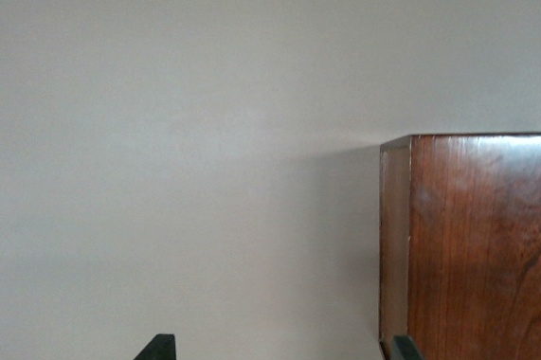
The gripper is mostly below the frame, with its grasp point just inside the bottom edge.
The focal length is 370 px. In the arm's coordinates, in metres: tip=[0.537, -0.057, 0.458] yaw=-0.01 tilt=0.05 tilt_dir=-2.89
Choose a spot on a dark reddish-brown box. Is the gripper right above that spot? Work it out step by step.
Dark reddish-brown box: pixel (494, 219)
Going straight down, the gripper lands at: (314, 225)
Gap right in the image ≈ 0.204 m
Gap up in the image ≈ 0.031 m
Image right, in the arm's axes = (cos(yaw), sin(yaw)) = (cos(-0.01), sin(-0.01)) = (1.000, -0.010)
Image up, in the arm's axes = (-sin(yaw), cos(yaw)) = (0.010, 1.000)
Move = gap right × image right + gap up × image up = 0.204 × (1.000, -0.010) + 0.031 × (0.010, 1.000) = (0.204, 0.029) m
Goal = tip + move = (0.537, -0.057) + (0.204, 0.029) = (0.741, -0.028) m
Length of the move = √(0.204² + 0.029²) = 0.206 m
Lined up (within 0.02 m)? 0.206 ≥ 0.02, so no
